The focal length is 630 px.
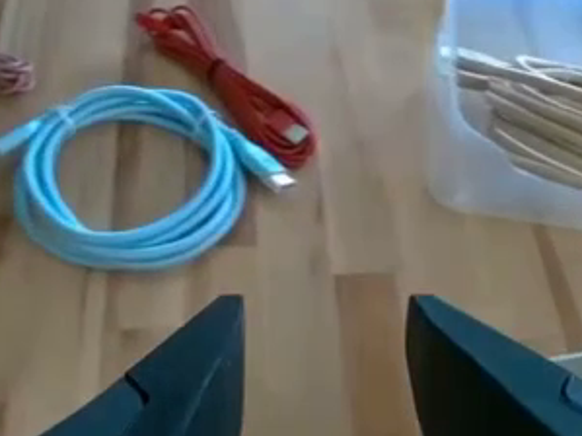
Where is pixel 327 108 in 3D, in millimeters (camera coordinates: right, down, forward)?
(26, -78, 445)

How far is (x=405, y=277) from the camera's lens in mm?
384

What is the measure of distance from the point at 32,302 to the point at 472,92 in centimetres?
27.9

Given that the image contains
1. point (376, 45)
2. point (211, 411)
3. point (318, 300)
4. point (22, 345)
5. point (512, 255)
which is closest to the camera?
point (211, 411)

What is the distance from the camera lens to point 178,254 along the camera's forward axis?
0.357 metres

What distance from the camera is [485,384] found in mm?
76

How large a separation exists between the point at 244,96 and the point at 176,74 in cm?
5.7

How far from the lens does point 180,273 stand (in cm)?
36.7

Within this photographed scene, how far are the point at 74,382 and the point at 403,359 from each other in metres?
0.179

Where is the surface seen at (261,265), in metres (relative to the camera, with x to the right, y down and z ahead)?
(-0.018, 0.028, 0.377)

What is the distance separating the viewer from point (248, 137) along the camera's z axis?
0.418 metres

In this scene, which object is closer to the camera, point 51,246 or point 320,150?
point 51,246

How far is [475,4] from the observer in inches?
16.54

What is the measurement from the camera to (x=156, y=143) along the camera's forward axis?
1.348ft

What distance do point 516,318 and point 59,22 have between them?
37.3cm

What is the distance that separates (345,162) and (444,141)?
2.70 inches

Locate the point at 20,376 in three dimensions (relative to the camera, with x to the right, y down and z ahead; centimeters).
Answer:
(-14.2, 8.3, 32.6)

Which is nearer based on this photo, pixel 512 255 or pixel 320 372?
pixel 320 372

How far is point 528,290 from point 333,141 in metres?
0.156

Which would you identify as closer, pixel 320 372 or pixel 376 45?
pixel 320 372

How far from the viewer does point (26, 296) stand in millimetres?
349

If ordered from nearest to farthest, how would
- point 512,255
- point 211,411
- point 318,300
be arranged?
point 211,411 → point 318,300 → point 512,255

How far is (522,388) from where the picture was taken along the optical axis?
2.85 inches
